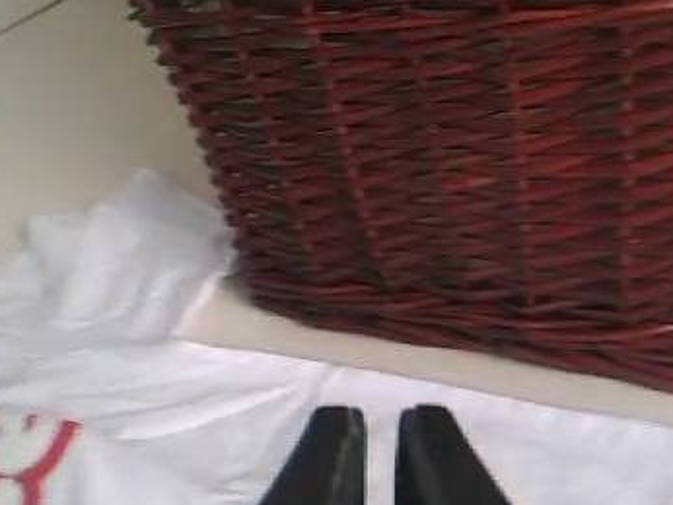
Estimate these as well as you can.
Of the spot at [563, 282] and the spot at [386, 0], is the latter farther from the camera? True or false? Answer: False
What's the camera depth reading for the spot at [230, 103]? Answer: Roughly 0.470 m
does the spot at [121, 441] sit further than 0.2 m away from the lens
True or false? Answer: True
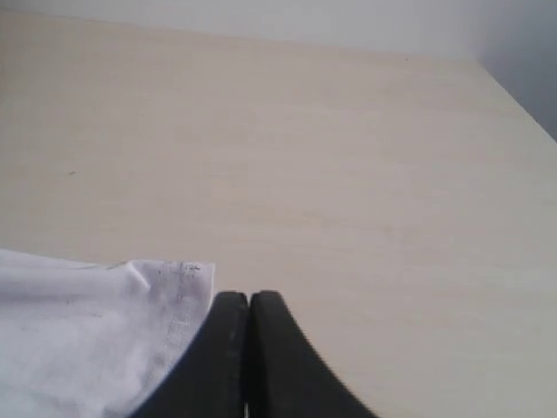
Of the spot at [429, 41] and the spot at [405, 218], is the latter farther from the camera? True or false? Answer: False
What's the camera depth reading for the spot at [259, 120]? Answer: Roughly 0.559 m
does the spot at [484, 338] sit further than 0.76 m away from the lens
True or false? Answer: False
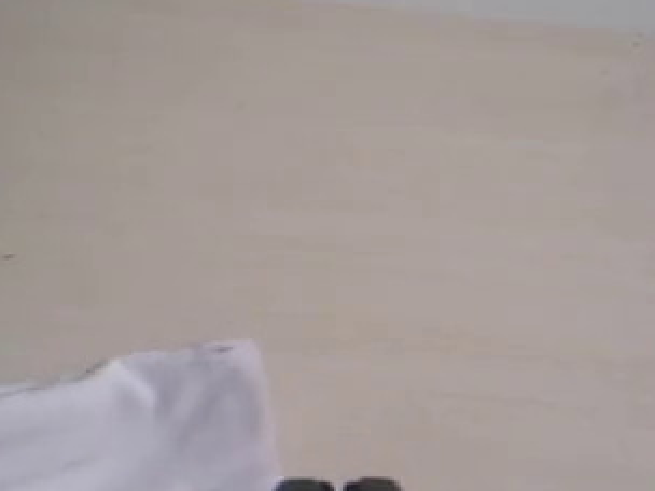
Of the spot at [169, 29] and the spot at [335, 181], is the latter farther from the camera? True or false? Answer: False
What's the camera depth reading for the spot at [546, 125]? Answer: Roughly 0.633 m
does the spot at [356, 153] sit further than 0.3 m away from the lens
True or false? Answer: True
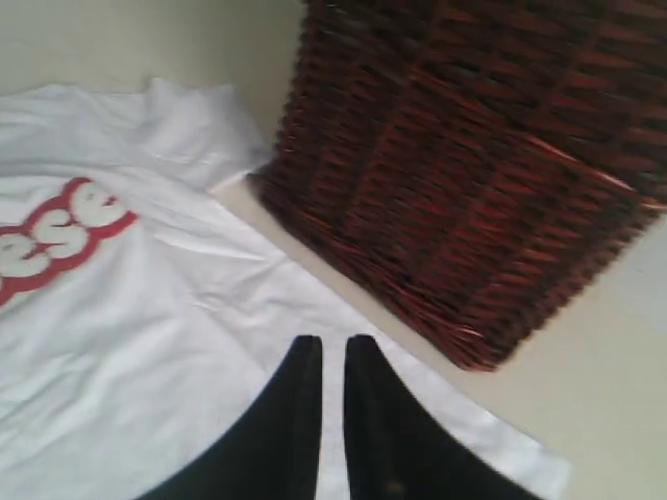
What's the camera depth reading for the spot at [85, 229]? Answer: Roughly 0.438 m
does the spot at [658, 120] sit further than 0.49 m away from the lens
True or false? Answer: False
